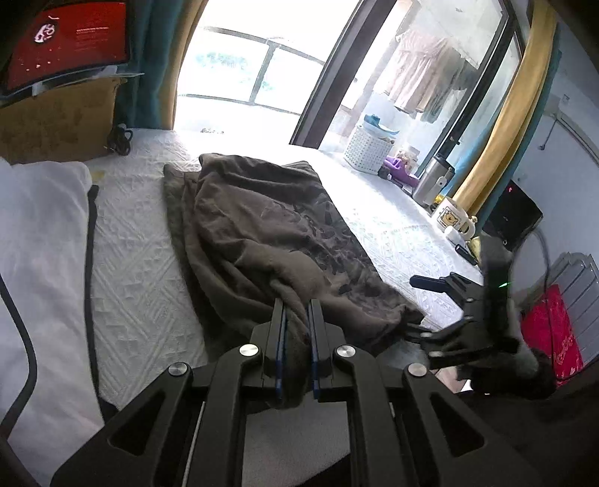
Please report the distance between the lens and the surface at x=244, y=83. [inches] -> 61.7 inches.
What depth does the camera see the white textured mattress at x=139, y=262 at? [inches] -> 7.1 inches.
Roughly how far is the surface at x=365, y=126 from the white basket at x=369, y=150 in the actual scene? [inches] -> 2.7 inches.
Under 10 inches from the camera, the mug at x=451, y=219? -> No.
